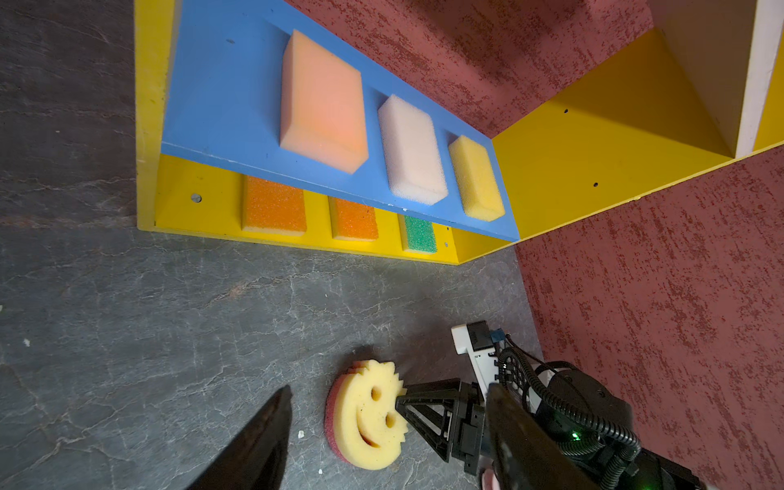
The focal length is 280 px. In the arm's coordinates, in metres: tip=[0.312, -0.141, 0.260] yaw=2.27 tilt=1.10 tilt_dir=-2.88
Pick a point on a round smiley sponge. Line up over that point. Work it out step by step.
Round smiley sponge: pixel (366, 429)
Going straight down, the gripper lands at: (222, 399)
Gap right in the picture ≈ 0.145 m
Gap up in the picture ≈ -0.031 m
Picture right, in the arm's axes = (cos(yaw), sin(yaw)) = (cos(2.27), sin(2.27)) = (-0.644, 0.765)
Picture up, in the arm's axes = (-sin(yaw), cos(yaw)) = (-0.765, -0.644)
Move = gap right * picture right + gap up * picture up = 0.145 * (-0.644, 0.765) + (-0.031) * (-0.765, -0.644) = (-0.070, 0.131) m
New position = tip + move = (0.312, -0.141) + (-0.070, 0.131) = (0.242, -0.010) m
Length of the move = sqrt((-0.070)^2 + 0.131^2) = 0.149 m
Lined up before moving (within 0.02 m)? 0.149 >= 0.02, so no
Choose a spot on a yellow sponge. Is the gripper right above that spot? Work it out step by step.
Yellow sponge: pixel (483, 205)
Going straight down, the gripper lands at: (222, 399)
Gap right in the picture ≈ 0.232 m
Gap up in the picture ≈ 0.215 m
Picture right, in the arm's axes = (cos(yaw), sin(yaw)) = (cos(2.27), sin(2.27)) = (-0.644, 0.765)
Picture up, in the arm's axes = (-sin(yaw), cos(yaw)) = (-0.765, -0.644)
Move = gap right * picture right + gap up * picture up = 0.232 * (-0.644, 0.765) + 0.215 * (-0.765, -0.644) = (-0.314, 0.039) m
New position = tip + move = (0.312, -0.141) + (-0.314, 0.039) = (-0.002, -0.102) m
Length of the move = sqrt((-0.314)^2 + 0.039^2) = 0.316 m
Lined up (within 0.02 m)? 0.316 >= 0.02, so no
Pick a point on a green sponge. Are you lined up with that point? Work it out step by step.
Green sponge: pixel (417, 237)
Going straight down, the gripper lands at: (222, 399)
Gap right in the picture ≈ 0.245 m
Gap up in the picture ≈ 0.231 m
Picture right, in the arm's axes = (cos(yaw), sin(yaw)) = (cos(2.27), sin(2.27)) = (-0.644, 0.765)
Picture up, in the arm's axes = (-sin(yaw), cos(yaw)) = (-0.765, -0.644)
Move = gap right * picture right + gap up * picture up = 0.245 * (-0.644, 0.765) + 0.231 * (-0.765, -0.644) = (-0.334, 0.039) m
New position = tip + move = (0.312, -0.141) + (-0.334, 0.039) = (-0.022, -0.102) m
Length of the move = sqrt((-0.334)^2 + 0.039^2) = 0.336 m
Lined up (within 0.02 m)? 0.336 >= 0.02, so no
